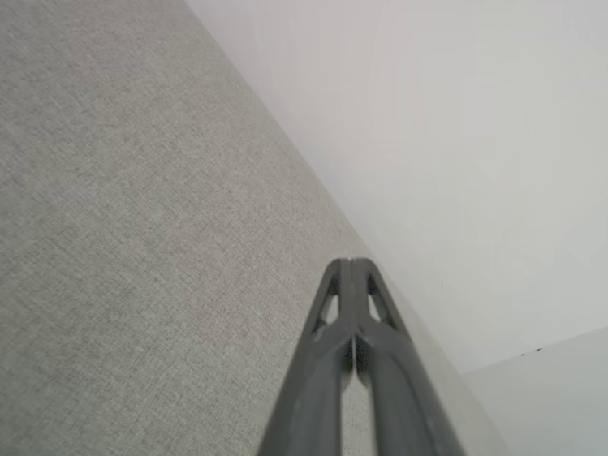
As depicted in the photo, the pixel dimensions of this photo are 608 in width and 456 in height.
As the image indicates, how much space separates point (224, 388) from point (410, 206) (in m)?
0.512

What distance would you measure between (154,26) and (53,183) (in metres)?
0.203

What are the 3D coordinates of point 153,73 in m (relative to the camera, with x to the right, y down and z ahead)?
(-0.108, -0.112, 0.303)

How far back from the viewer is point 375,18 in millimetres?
530

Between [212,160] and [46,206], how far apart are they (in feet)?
0.435

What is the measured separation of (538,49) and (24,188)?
1.931 ft

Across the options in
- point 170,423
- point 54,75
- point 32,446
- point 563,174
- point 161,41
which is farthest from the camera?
point 563,174

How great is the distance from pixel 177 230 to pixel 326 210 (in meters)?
0.215

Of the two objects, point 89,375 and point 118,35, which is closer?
point 89,375

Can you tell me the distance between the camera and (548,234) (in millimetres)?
636

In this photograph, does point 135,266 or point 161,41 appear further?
point 161,41

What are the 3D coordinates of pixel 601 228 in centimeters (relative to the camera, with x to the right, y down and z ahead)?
(50.4, 0.0, 61.0)

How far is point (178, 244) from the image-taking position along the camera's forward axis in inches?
9.42

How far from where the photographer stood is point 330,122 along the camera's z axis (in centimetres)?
61.5

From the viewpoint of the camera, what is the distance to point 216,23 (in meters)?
0.574

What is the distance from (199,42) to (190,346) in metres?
0.302

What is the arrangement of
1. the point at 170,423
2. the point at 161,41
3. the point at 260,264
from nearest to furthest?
1. the point at 170,423
2. the point at 260,264
3. the point at 161,41

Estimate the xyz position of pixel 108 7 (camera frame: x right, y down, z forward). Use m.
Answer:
(-0.139, -0.158, 0.302)

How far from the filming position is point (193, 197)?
0.885ft

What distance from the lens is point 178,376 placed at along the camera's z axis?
200 millimetres

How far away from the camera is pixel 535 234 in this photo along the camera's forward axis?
64.1 centimetres

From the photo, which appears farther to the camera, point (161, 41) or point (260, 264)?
point (161, 41)

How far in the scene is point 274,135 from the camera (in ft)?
1.393
